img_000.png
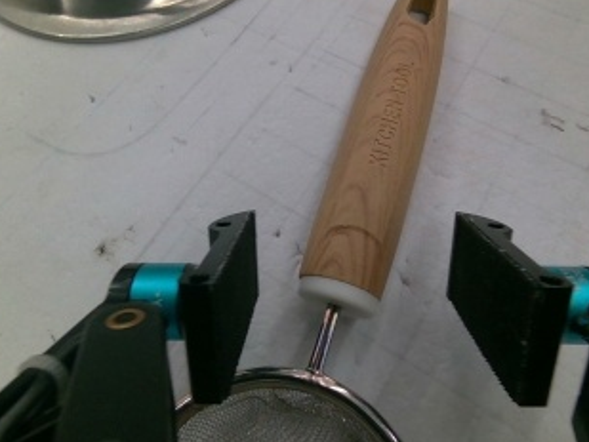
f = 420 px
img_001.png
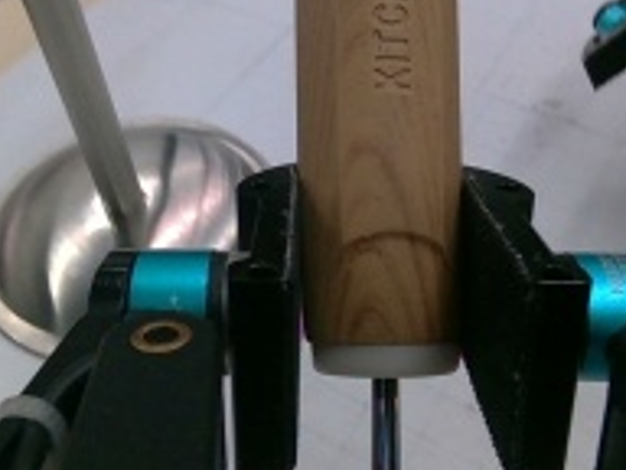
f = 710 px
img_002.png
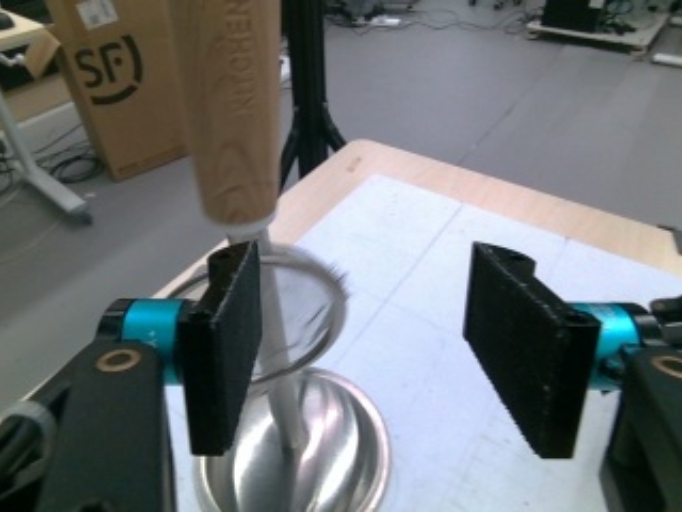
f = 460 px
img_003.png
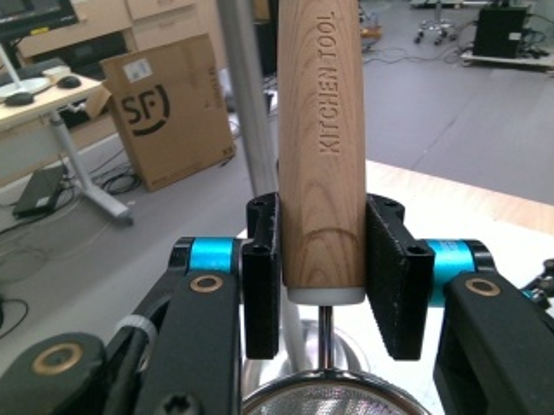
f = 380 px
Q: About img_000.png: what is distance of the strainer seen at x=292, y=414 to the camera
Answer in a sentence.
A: The strainer seen at x=292, y=414 has a depth from the camera of 10.4 cm.
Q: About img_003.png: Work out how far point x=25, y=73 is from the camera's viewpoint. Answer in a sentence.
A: Measured from the camera, point x=25, y=73 is 153.4 cm away.
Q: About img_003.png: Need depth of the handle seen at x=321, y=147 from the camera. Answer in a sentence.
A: The z-distance from the camera to the handle seen at x=321, y=147 is 9.2 cm.
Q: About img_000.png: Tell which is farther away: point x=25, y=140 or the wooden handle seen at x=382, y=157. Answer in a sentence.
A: Comparing how far point x=25, y=140 and the wooden handle seen at x=382, y=157 are from the camera, the farther is point x=25, y=140.
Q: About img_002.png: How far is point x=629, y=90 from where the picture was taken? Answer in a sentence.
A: Point x=629, y=90 appears at a camera distance of 227.7 cm.
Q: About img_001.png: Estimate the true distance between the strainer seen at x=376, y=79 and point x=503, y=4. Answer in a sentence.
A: Measured point to point, the strainer seen at x=376, y=79 and point x=503, y=4 are 39.6 cm apart.
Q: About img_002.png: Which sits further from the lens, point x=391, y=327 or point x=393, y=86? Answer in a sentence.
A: Comparing point x=391, y=327 and point x=393, y=86, the more distant object is point x=393, y=86.
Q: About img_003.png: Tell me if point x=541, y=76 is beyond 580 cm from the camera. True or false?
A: False.
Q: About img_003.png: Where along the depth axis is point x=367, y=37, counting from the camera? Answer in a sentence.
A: The range from the camera to point x=367, y=37 is 362.4 cm.
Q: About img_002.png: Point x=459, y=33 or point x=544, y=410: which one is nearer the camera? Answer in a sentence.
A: Checking point x=459, y=33 against point x=544, y=410, the one with less depth is point x=544, y=410.
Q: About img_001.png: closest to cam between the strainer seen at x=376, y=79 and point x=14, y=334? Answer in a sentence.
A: Of the strainer seen at x=376, y=79 and point x=14, y=334, nearest the camera position is the strainer seen at x=376, y=79.
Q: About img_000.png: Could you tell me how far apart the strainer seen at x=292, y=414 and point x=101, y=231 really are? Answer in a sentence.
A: Measured point to point, the strainer seen at x=292, y=414 and point x=101, y=231 are 7.8 cm apart.
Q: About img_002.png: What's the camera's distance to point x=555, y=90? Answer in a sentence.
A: Point x=555, y=90 is at a depth of 227.7 cm.
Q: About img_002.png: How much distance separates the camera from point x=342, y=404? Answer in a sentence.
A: Point x=342, y=404 has a depth from the camera of 37.3 cm.
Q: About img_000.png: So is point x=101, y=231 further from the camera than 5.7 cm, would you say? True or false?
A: True.
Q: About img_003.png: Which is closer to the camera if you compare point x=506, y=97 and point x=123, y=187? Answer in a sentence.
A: From the camera's viewpoint, the closer of point x=506, y=97 and point x=123, y=187 is point x=123, y=187.
